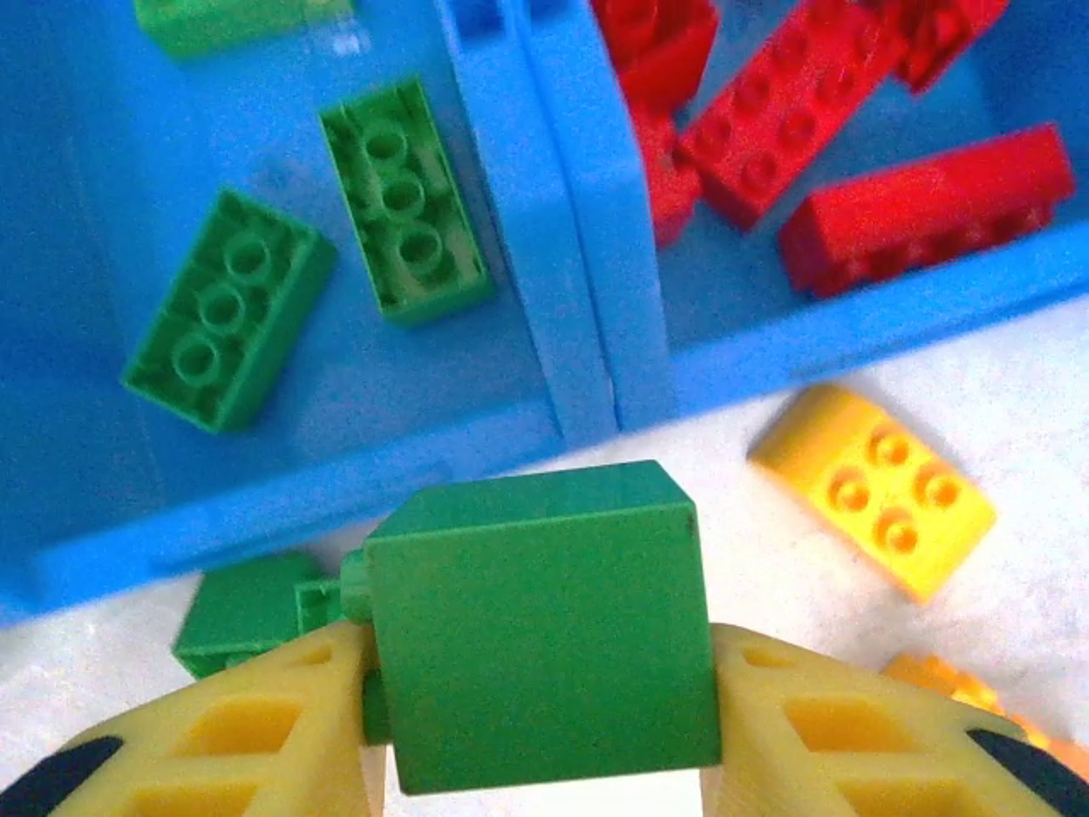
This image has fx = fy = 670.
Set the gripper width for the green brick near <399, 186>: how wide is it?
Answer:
0.032 m
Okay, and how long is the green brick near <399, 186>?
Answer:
0.066 m
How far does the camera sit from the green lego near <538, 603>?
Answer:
0.077 m
